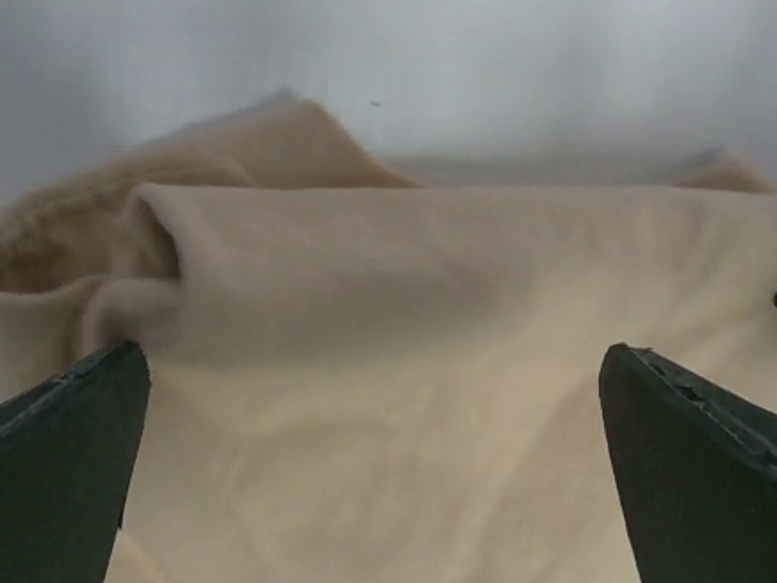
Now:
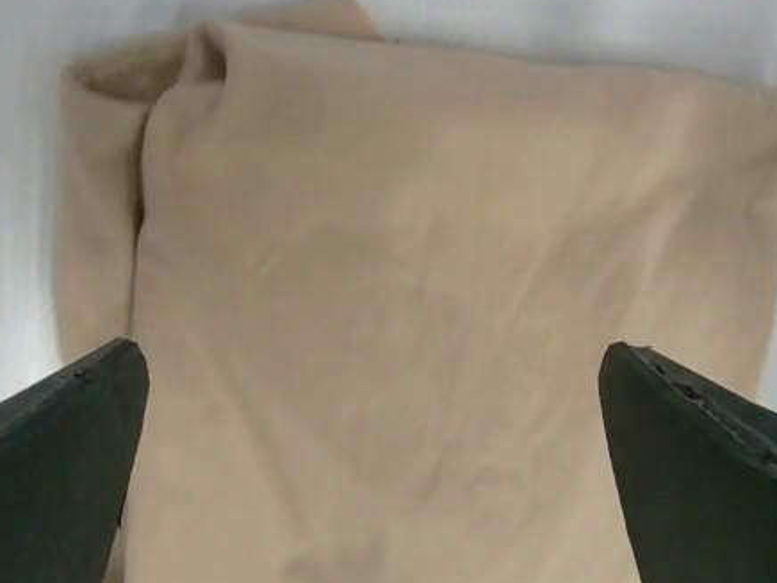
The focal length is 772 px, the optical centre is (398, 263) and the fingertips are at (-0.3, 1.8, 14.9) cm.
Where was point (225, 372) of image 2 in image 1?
out of view
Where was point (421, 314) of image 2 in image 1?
[411, 489]
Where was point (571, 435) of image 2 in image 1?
out of view
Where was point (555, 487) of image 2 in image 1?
out of view
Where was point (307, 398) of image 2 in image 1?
out of view
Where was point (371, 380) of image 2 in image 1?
[352, 565]
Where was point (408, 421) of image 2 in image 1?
out of view
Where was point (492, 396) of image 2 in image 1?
[491, 563]
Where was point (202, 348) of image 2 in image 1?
[151, 561]
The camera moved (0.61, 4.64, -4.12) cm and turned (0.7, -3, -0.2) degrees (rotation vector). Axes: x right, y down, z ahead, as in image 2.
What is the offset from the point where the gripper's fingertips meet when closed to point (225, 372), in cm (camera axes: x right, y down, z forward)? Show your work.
In image 1: out of view, so can't triangulate
Estimated depth: about 22.0 cm
Right of the camera = (x - centre x) * depth / focal length = (225 - 398) * 22.0 / 772 = -4.9 cm
Down from the camera = (y - centre y) * depth / focal length = (372 - 263) * 22.0 / 772 = 3.1 cm
From the fingertips = (right, down, depth) - fingertips = (-4.9, 3.1, 22.0) - (-0.3, 1.8, 14.9) = (-4.6, 1.3, 7.1) cm
Would closing now pinch that exact spot? no
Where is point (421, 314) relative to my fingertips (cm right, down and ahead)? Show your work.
In image 1: (411, 489)
Lens distortion: small
Without the rotation = (411, 489) rotated by (-0.7, 3, 0.2) degrees = (451, 500)
Parallax in y = 500 - 314 = 186 px
Pixels from centre = 500 - 263 = 237 px
Depth = (focal length * move down - pixels from centre * move ahead) / parallax = (772 * 4.64 - 237 * (-4.12)) / 186 = (3582.08 - (-976.44)) / 186 = 4558.52 / 186 = 24.5 cm
Right of the camera = (x - centre x) * depth / focal length = (421 - 398) * 24.5 / 772 = 0.7 cm
Down from the camera = (y - centre y) * depth / focal length = (314 - 263) * 24.5 / 772 = 1.6 cm
From the fingertips = (right, down, depth) - fingertips = (0.7, 1.6, 24.5) - (-0.3, 1.8, 14.9) = (1.0, -0.2, 9.6) cm
Would closing now pinch that exact spot? no
